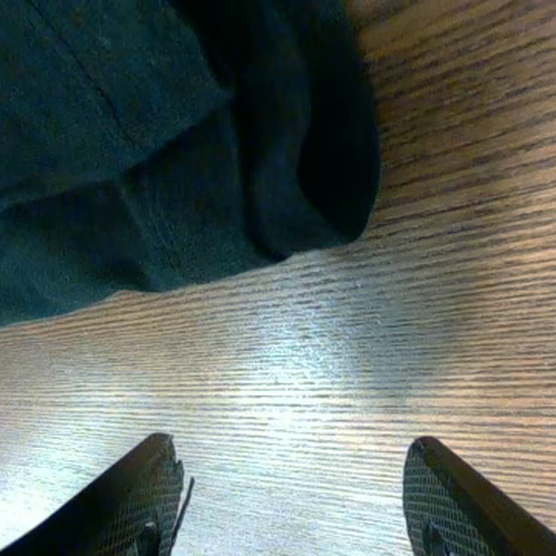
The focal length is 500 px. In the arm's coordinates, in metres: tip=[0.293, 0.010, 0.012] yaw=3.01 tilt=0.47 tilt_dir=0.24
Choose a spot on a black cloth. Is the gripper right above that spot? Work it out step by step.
Black cloth: at (70, 152)
Where the gripper would land: (336, 377)
Offset right in the picture: about -0.051 m
Offset up in the picture: about 0.049 m
Picture right, in the arm's axes = (cos(yaw), sin(yaw)) = (cos(3.01), sin(3.01)) = (-0.991, 0.131)
Picture up, in the arm's axes = (-sin(yaw), cos(yaw)) = (-0.131, -0.991)
Move = offset right * picture right + offset up * picture up = -0.051 * (-0.991, 0.131) + 0.049 * (-0.131, -0.991) = (0.044, -0.055) m
Target = tip + move = (0.293, 0.010) + (0.044, -0.055) = (0.337, -0.045) m
Distance to move = sqrt(0.044^2 + (-0.055)^2) = 0.070 m
Lined up (within 0.02 m)? 0.070 >= 0.02, so no
